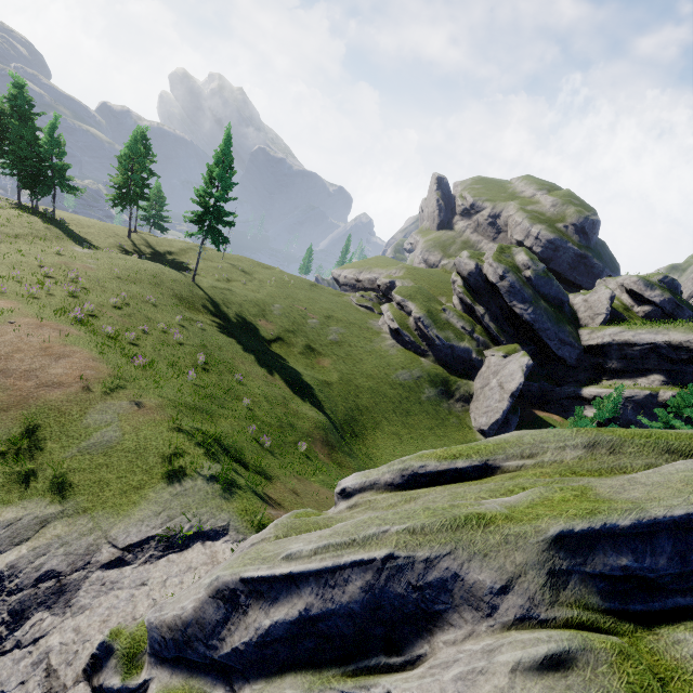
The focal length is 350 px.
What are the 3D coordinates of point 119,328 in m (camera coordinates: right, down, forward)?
(-14.27, -1.12, 21.80)

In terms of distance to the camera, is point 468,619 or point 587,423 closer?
point 468,619

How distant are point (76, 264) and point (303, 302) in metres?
24.3

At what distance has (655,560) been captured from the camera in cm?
404

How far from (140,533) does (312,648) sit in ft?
24.1

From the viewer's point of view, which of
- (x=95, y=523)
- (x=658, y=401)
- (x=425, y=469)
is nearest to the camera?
(x=425, y=469)

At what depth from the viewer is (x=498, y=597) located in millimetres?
4230

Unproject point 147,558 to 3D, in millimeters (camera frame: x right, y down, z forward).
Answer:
(-5389, 5742, 9398)

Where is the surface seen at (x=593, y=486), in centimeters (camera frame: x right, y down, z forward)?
(356, 202, 499)

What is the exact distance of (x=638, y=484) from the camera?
4.70 meters

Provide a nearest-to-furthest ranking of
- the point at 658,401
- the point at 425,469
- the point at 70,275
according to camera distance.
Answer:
the point at 425,469 → the point at 70,275 → the point at 658,401

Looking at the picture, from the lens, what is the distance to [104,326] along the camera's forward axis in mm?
20578

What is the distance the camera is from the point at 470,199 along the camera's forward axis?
71.1 m

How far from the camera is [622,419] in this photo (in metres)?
33.5

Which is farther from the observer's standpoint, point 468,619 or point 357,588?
point 357,588

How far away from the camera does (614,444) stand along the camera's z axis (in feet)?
19.4

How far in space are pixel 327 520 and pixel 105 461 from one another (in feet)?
30.5

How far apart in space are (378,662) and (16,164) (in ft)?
175

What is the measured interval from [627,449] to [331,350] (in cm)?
3349

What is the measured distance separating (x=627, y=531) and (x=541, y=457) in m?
2.02

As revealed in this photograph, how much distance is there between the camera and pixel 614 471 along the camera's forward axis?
561 centimetres

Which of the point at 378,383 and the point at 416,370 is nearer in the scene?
the point at 378,383

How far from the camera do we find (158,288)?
3169 cm
